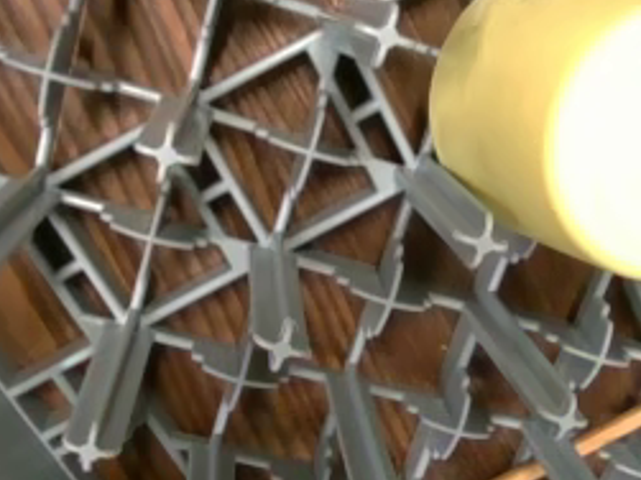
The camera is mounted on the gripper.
Relative to the camera, is the point at x=236, y=157 nearer than the point at x=82, y=422? No.
Length of the straight line joining the point at x=626, y=251 and the point at x=542, y=100? Answer in a sentence. A string stretched from the point at x=626, y=251 to the point at x=542, y=100 would measure 35 millimetres.
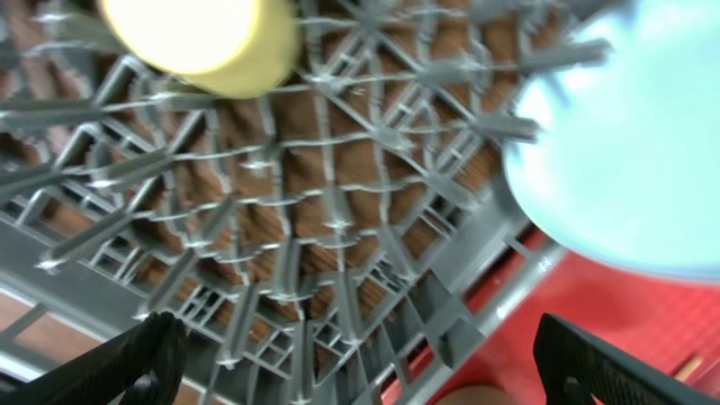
Relative to the camera, is the point at x=602, y=45 nearer than the point at x=367, y=55? Yes.
Length of the straight line joining the point at x=27, y=264 and the point at x=367, y=55? Answer in a sentence. A string stretched from the point at x=27, y=264 to the point at x=367, y=55 would measure 256 millimetres.
